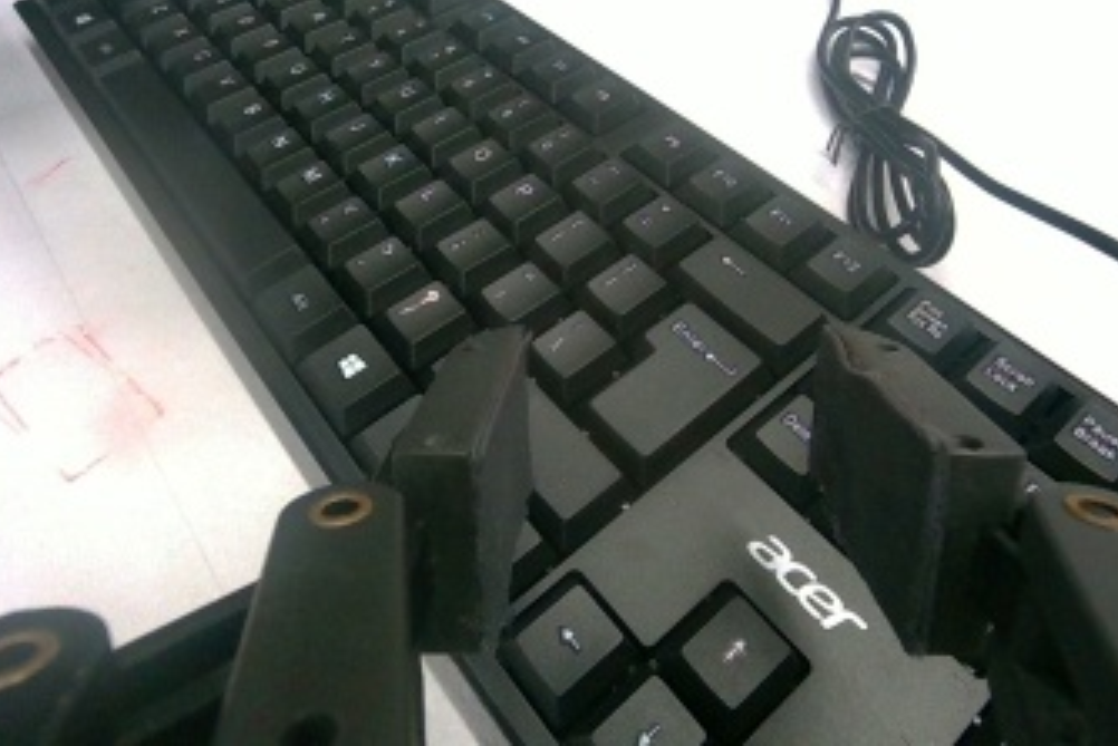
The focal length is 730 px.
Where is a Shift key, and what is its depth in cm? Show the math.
Pixel: (661, 409)
Edge pixels: (645, 359), (707, 434)
Apparent size = sqrt((707 - 645)**2 + (434 - 359)**2) = 97 px
Physical size ~ 1.9 cm
Distance = focal length * physical size / apparent size = 730 * 1.9 / 97 = 14.3 cm
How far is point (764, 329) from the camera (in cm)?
15.2
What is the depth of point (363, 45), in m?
0.226
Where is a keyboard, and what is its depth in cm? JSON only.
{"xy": [413, 182], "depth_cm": 18.5}
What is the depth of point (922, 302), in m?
0.155
